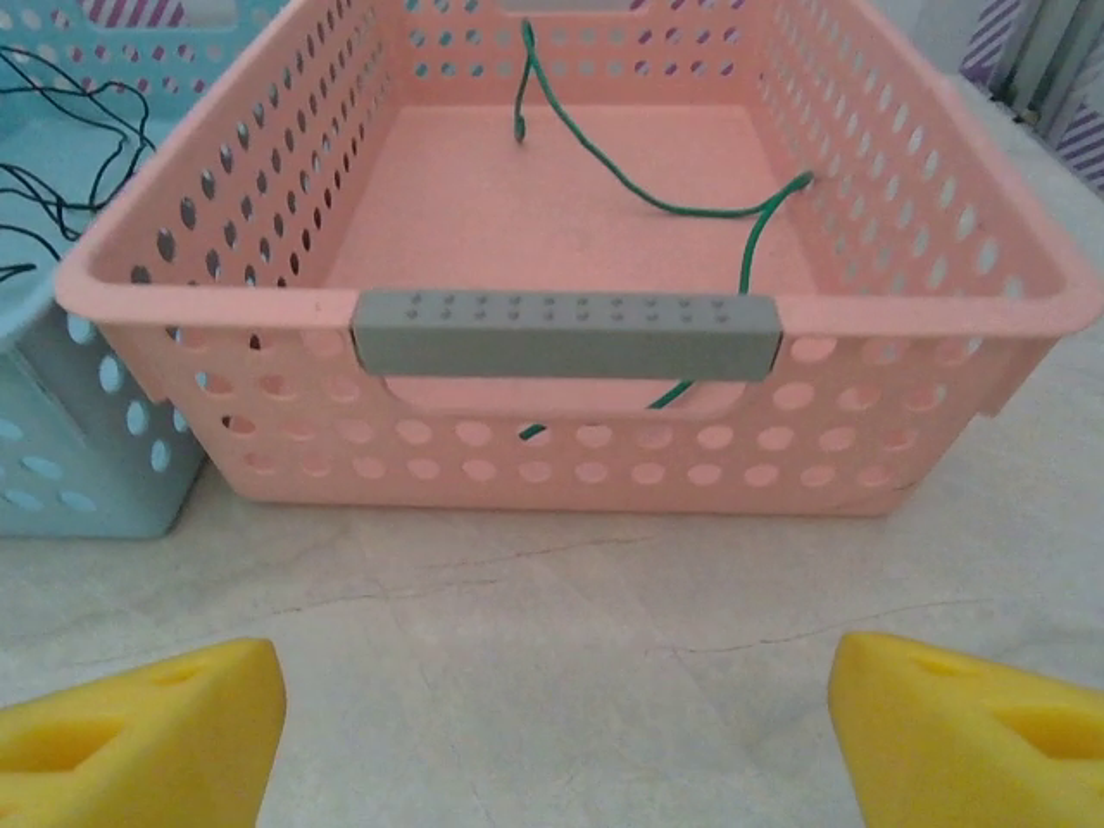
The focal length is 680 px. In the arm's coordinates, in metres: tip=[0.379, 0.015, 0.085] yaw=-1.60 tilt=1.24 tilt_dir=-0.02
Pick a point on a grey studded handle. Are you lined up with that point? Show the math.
Grey studded handle: at (407, 332)
Where the gripper would land, going straight down: (559, 816)
Offset right in the picture ~ -0.027 m
Offset up in the picture ~ 0.058 m
Picture right, in the arm's axes = (cos(yaw), sin(yaw)) = (cos(-1.60), sin(-1.60)) = (-0.029, -1.000)
Picture up, in the arm's axes = (-sin(yaw), cos(yaw)) = (1.000, -0.029)
Move = offset right * picture right + offset up * picture up = -0.027 * (-0.029, -1.000) + 0.058 * (1.000, -0.029) = (0.059, 0.025) m
New position = tip + move = (0.379, 0.015) + (0.059, 0.025) = (0.438, 0.040) m
Length of the move = sqrt(0.059**2 + 0.025**2) = 0.064 m
Lined up (within 0.02 m)? 0.064 >= 0.02, so no
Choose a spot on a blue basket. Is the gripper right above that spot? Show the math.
Blue basket: at (100, 461)
Where the gripper would land, going straight down: (559, 816)
Offset right in the picture ~ -0.110 m
Offset up in the picture ~ 0.065 m
Picture right, in the arm's axes = (cos(yaw), sin(yaw)) = (cos(-1.60), sin(-1.60)) = (-0.029, -1.000)
Picture up, in the arm's axes = (-sin(yaw), cos(yaw)) = (1.000, -0.029)
Move = offset right * picture right + offset up * picture up = -0.110 * (-0.029, -1.000) + 0.065 * (1.000, -0.029) = (0.068, 0.108) m
New position = tip + move = (0.379, 0.015) + (0.068, 0.108) = (0.447, 0.123) m
Length of the move = sqrt(0.068**2 + 0.108**2) = 0.128 m
Lined up (within 0.02 m)? 0.128 >= 0.02, so no
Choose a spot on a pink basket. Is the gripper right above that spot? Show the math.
Pink basket: at (351, 163)
Where the gripper would land, going straight down: (559, 816)
Offset right in the picture ~ -0.088 m
Offset up in the picture ~ 0.247 m
Picture right, in the arm's axes = (cos(yaw), sin(yaw)) = (cos(-1.60), sin(-1.60)) = (-0.029, -1.000)
Picture up, in the arm's axes = (-sin(yaw), cos(yaw)) = (1.000, -0.029)
Move = offset right * picture right + offset up * picture up = -0.088 * (-0.029, -1.000) + 0.247 * (1.000, -0.029) = (0.250, 0.081) m
New position = tip + move = (0.379, 0.015) + (0.250, 0.081) = (0.629, 0.096) m
Length of the move = sqrt(0.250**2 + 0.081**2) = 0.263 m
Lined up (within 0.02 m)? 0.263 >= 0.02, so no
